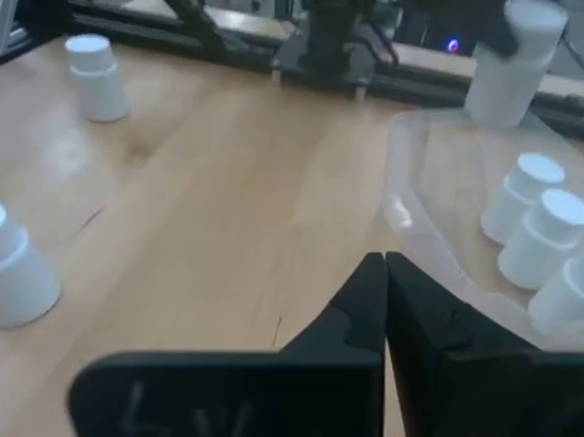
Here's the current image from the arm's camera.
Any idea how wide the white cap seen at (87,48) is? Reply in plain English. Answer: 35 mm, roughly.
